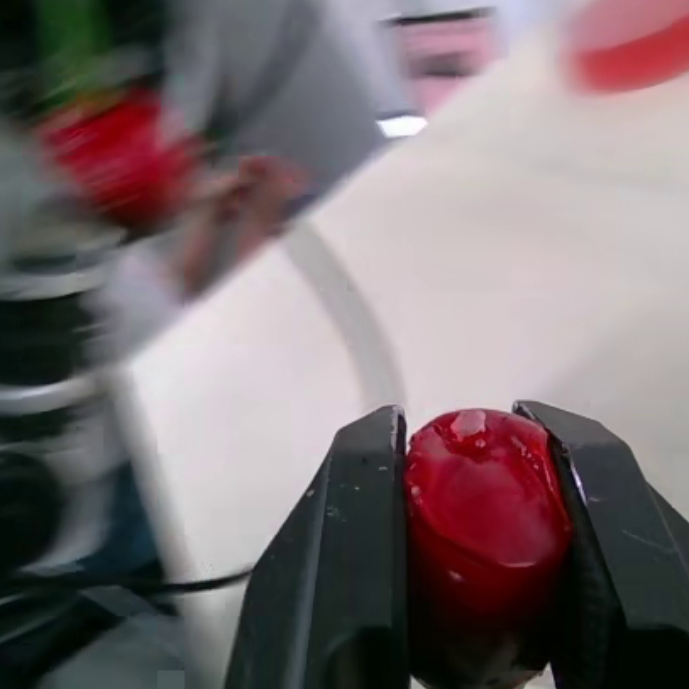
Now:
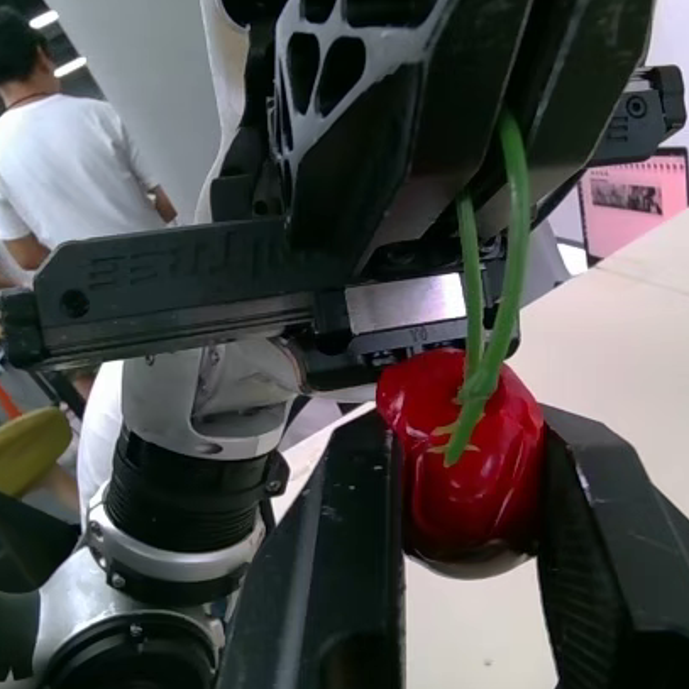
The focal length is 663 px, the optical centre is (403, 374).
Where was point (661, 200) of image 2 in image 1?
[463, 63]
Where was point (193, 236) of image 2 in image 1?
moved
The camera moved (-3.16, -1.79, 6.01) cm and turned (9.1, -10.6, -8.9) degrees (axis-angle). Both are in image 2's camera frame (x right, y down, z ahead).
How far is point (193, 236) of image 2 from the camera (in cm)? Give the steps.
Same point in image 1: it moved, so can't triangulate
Depth by eye ≈ 9.8 cm
